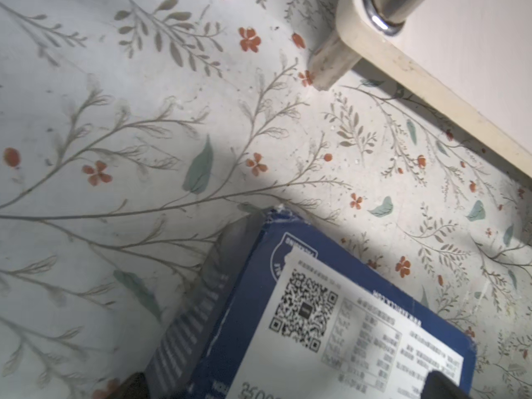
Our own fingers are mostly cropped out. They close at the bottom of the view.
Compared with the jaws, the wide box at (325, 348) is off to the right.
